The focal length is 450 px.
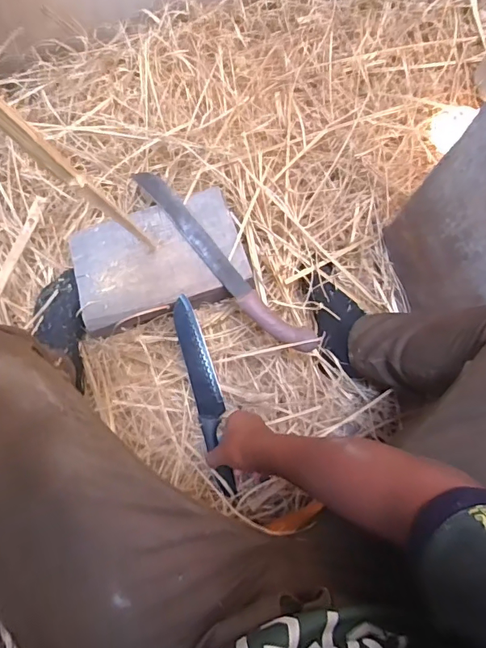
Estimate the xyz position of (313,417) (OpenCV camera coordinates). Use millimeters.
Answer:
(109, 139, 730)

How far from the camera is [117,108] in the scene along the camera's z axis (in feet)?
2.562

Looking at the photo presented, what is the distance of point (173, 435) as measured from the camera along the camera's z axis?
0.730 m

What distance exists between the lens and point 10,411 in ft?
1.060

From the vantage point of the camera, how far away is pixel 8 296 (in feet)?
2.577

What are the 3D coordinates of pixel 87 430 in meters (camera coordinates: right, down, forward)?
(-0.129, 0.085, 0.380)

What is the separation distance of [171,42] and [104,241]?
405mm

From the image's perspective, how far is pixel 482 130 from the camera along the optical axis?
1.749 feet

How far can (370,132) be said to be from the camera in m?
0.850

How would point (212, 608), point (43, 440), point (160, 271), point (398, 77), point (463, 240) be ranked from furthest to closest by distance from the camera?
point (398, 77), point (160, 271), point (463, 240), point (212, 608), point (43, 440)

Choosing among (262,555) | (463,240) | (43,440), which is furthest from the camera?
(463,240)

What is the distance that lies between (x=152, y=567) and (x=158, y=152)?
2.202 feet

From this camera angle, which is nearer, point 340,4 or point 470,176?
point 470,176

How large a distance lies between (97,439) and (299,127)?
0.677m

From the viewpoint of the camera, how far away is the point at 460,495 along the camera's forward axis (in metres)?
0.324

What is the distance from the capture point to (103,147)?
781 mm

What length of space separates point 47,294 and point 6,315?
0.092m

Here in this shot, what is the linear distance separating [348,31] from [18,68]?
690mm

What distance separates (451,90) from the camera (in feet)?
3.052

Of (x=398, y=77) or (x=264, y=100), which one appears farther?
(x=398, y=77)

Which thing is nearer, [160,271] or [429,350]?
[429,350]

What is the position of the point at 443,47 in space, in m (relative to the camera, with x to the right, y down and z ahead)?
(0.451, -0.626, 0.954)

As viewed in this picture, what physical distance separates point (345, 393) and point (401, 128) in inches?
21.20
